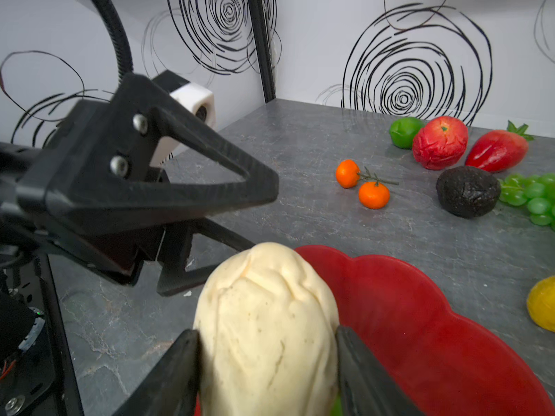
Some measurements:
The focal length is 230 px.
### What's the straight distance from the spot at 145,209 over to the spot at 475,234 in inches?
14.7

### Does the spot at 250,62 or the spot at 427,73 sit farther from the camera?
spot at 250,62

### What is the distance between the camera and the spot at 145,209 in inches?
3.3

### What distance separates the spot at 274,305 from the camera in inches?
3.5

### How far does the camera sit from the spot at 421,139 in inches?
14.9

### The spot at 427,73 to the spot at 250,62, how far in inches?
19.7

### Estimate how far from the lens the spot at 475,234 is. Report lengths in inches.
12.1

